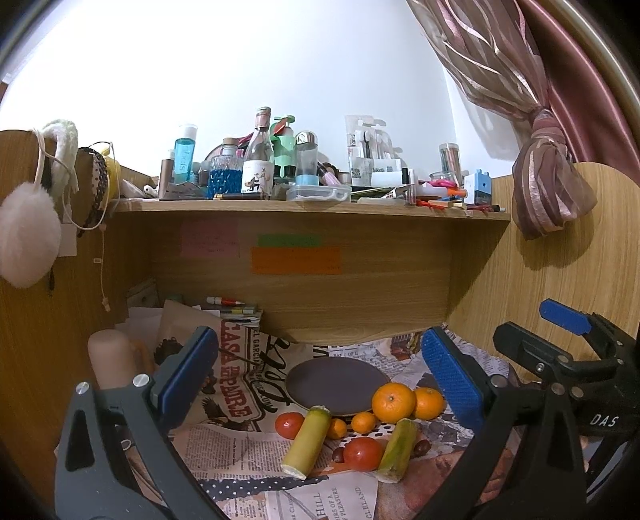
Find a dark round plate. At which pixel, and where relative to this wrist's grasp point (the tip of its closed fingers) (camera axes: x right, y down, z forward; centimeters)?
(335, 384), offset (2.9, 21.2, 30.4)

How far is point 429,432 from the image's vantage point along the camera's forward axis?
277 millimetres

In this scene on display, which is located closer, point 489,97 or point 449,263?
point 489,97

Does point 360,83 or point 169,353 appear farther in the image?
point 360,83

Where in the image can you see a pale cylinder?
[109,360]

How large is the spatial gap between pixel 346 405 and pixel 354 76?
30.68 inches

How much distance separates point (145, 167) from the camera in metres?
0.488

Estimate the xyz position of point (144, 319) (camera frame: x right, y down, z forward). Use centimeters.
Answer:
(-35.0, 12.2, 38.8)

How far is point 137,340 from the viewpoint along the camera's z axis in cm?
32.8

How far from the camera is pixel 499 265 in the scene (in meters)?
0.428

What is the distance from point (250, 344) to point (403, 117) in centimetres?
67.9

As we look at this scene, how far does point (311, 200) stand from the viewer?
1.088 ft

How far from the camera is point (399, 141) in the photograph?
0.581 meters

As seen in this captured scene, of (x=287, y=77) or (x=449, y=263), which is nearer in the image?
(x=287, y=77)

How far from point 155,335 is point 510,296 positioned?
0.712 metres

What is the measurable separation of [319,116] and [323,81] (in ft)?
0.376

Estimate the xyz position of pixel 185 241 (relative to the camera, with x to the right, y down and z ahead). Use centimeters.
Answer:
(-31.9, -3.9, 51.8)

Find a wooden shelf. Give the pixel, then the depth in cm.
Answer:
(320, 208), 34.1 cm

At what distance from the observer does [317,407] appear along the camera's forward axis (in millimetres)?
304

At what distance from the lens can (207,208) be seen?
12.56 inches
